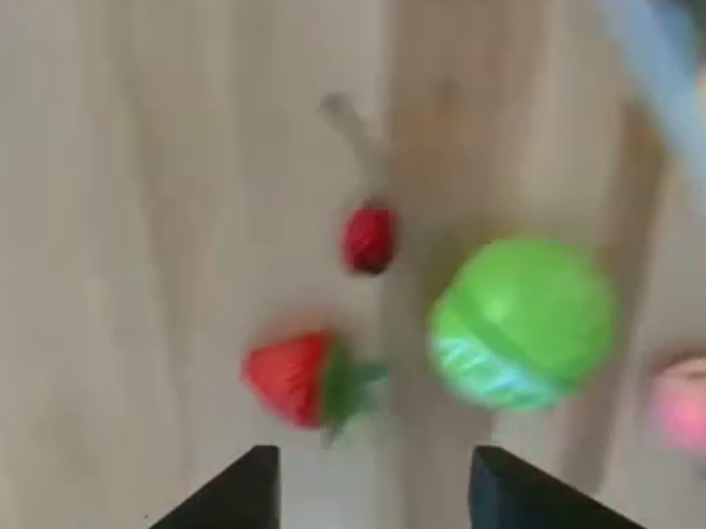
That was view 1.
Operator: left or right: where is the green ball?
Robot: right
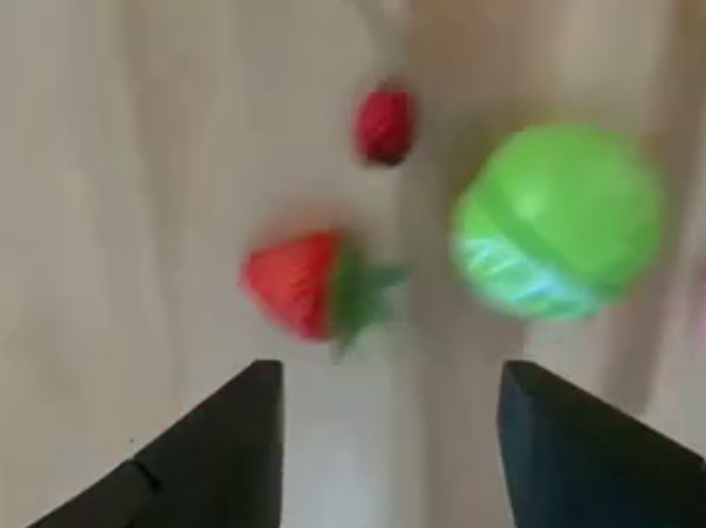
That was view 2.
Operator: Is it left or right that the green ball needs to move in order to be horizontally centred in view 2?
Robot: left
